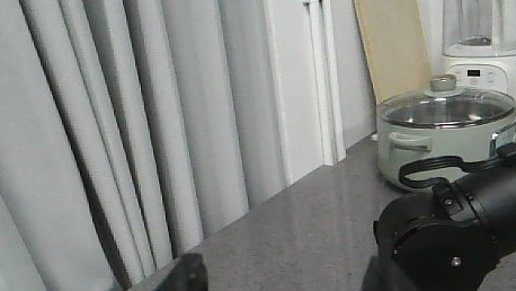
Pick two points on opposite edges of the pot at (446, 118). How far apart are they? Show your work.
True size ~ 24.3 cm
Edge pixels: (378, 146), (512, 99)
Size in pixels = sqrt((512 - 378)**2 + (146 - 99)**2) = 142 px
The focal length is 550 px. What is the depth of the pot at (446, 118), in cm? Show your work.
Depth = focal length * true size / size in pixels = 550 * 24.3 / 142 = 94.1 cm
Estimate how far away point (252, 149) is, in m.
1.041
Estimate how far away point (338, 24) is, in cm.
117.3
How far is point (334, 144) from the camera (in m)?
1.194
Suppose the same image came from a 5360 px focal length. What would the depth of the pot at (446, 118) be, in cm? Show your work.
Depth = focal length * true size / size in pixels = 5360 * 24.3 / 142 = 917.2 cm
